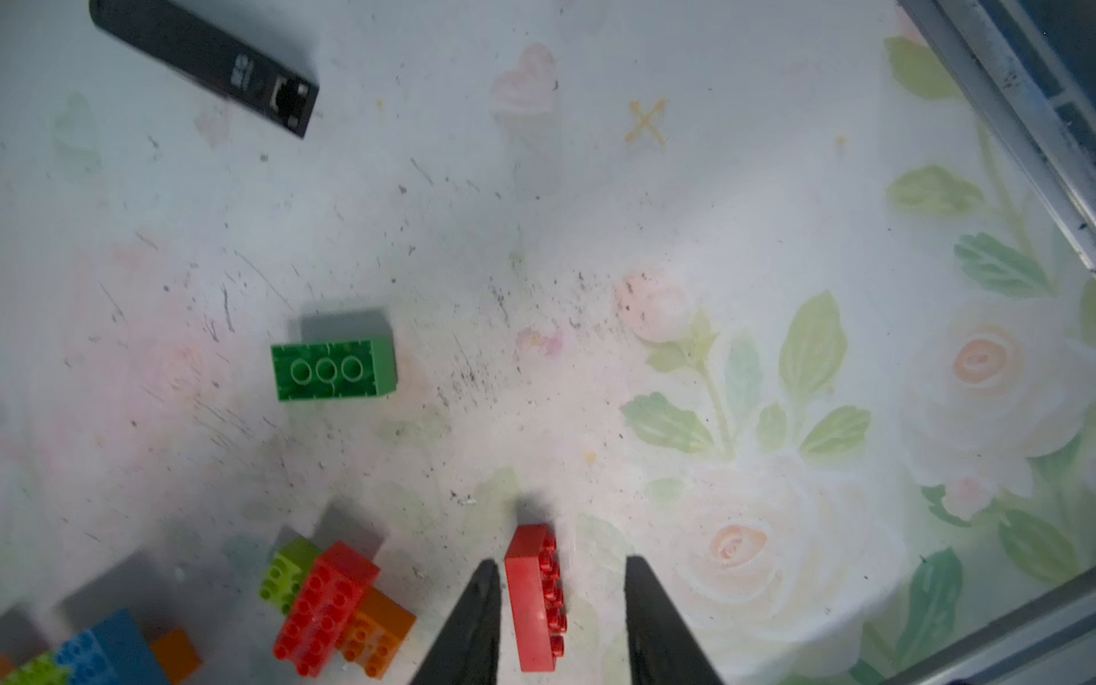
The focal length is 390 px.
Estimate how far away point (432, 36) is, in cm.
21.7
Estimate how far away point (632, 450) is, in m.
0.226
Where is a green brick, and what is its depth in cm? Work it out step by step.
Pixel: (333, 370)
Endpoints: (274, 374), (395, 366)
Apparent size = sqrt((395 - 274)^2 + (374 - 366)^2) = 121 px
Real size ≈ 7.3 cm
Depth = focal length * real size / apparent size = 390 * 7.3 / 121 = 23.5 cm
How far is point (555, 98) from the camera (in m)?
0.212
